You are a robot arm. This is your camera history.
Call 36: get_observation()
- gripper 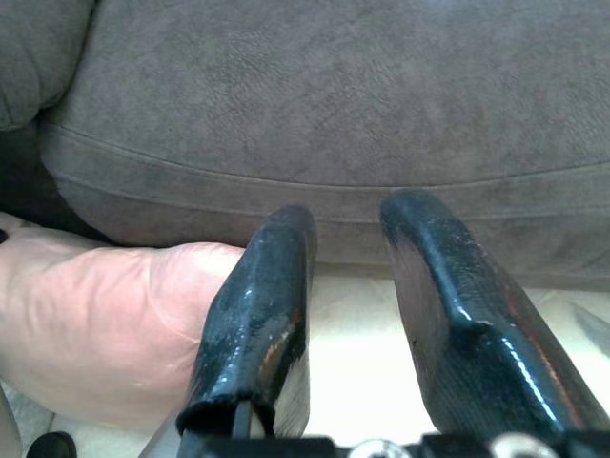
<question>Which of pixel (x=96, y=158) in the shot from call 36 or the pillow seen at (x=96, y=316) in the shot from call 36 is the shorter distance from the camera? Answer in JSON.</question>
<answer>{"value": "pixel (x=96, y=158) in the shot from call 36"}</answer>
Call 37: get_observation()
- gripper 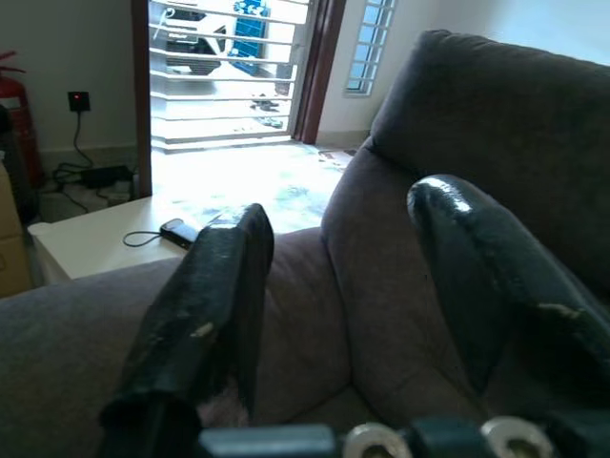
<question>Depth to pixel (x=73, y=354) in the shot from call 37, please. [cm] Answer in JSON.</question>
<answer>{"value_cm": 35.5}</answer>
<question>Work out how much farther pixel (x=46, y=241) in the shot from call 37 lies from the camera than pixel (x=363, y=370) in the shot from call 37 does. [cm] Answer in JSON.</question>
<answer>{"value_cm": 35.2}</answer>
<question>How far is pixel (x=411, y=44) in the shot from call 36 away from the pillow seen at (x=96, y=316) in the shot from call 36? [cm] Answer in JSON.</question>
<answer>{"value_cm": 36.6}</answer>
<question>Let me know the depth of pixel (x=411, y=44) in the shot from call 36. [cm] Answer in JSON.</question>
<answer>{"value_cm": 29.6}</answer>
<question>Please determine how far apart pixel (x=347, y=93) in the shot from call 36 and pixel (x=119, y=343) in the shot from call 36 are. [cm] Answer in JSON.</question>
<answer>{"value_cm": 30.9}</answer>
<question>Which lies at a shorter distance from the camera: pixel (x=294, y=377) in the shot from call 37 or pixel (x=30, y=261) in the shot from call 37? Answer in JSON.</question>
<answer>{"value": "pixel (x=294, y=377) in the shot from call 37"}</answer>
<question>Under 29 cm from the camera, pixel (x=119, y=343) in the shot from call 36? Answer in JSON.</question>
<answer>{"value": false}</answer>
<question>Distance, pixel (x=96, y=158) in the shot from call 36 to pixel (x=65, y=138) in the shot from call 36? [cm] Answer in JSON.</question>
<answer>{"value_cm": 2.7}</answer>
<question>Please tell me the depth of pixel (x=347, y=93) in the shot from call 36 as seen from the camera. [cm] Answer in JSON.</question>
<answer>{"value_cm": 29.2}</answer>
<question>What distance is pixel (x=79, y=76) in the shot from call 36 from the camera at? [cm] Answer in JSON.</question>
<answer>{"value_cm": 30.1}</answer>
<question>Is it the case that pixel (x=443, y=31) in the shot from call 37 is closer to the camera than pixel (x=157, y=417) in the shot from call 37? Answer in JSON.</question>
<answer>{"value": false}</answer>
